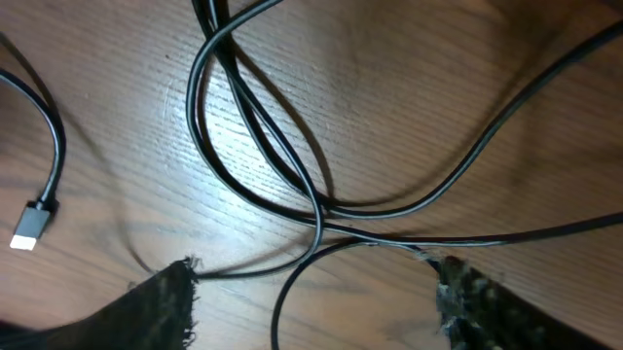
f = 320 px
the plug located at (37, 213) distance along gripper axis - 11.0 centimetres
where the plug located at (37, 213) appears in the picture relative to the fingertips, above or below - above
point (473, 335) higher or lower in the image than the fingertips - lower
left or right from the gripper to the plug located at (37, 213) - left
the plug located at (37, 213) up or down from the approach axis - down
